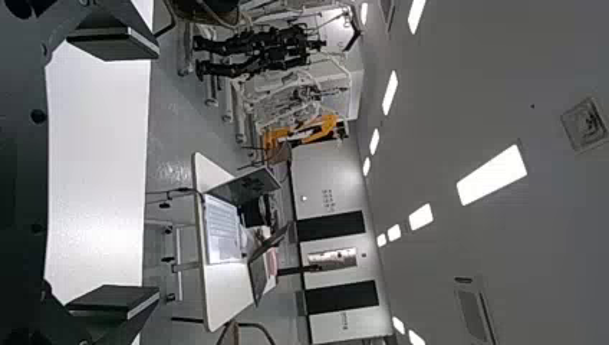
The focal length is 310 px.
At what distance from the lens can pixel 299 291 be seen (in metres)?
7.962

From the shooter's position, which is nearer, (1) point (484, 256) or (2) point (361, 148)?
(1) point (484, 256)

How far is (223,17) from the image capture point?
6.637 feet

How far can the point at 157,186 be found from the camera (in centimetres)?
219.6

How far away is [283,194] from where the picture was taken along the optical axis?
824.4cm

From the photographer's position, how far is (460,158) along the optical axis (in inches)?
136.43

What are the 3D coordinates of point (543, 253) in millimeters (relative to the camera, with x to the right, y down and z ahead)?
(1770, 622, 2328)

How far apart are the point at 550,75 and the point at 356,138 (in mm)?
6516

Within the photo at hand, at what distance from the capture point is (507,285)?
286.4 centimetres

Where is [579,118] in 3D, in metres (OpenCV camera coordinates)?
(1.630, -0.317, 1.861)

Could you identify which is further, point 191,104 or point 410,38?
point 410,38

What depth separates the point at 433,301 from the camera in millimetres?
5015

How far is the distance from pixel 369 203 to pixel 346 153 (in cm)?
147.1

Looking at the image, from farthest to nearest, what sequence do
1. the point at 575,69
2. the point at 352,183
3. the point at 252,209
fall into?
the point at 352,183, the point at 575,69, the point at 252,209

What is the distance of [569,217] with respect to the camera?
2043 mm

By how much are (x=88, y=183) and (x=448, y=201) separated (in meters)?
4.096

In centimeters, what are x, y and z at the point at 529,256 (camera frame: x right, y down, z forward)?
(178.1, 69.0, 249.6)

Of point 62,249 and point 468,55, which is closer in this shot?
point 62,249

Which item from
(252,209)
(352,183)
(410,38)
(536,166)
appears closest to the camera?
(252,209)

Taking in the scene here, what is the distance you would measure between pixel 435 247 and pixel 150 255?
3.945 m

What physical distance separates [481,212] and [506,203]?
445 millimetres

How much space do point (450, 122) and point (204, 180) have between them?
3243mm

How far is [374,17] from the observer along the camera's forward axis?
613.7 cm
